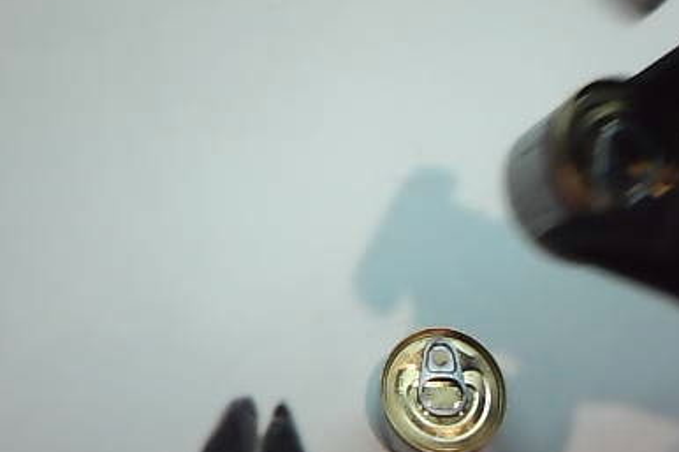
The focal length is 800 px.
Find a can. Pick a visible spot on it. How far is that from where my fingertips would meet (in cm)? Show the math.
Where the fingertips would meet: pixel (260, 434), depth ~ 9.5 cm
Can: pixel (442, 394), depth ~ 31.0 cm
Forward = object depth - fingertip depth = 31.0 - 9.5 = 21.5 cm
Right of the fingertips ~ 4.9 cm
Down from the fingertips ~ 7.1 cm
Distance = sqrt(forward**2 + right**2 + down**2) = sqrt(21.5**2 + 4.9**2 + 7.1**2) = 23.2 cm
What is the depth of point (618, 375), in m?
0.39
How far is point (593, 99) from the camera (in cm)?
26.3
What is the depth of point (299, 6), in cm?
52.9
